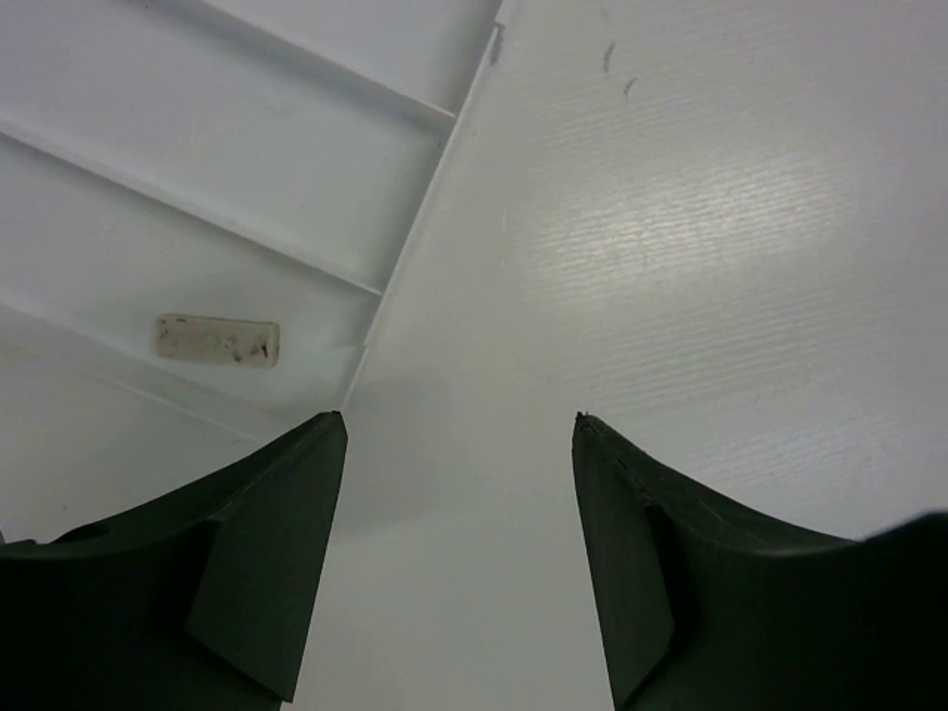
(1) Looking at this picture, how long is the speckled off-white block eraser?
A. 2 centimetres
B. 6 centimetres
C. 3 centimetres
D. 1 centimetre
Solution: B. 6 centimetres
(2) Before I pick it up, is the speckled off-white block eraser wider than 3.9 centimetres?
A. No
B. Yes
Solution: A. No
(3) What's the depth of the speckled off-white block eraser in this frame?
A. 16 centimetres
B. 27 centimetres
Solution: B. 27 centimetres
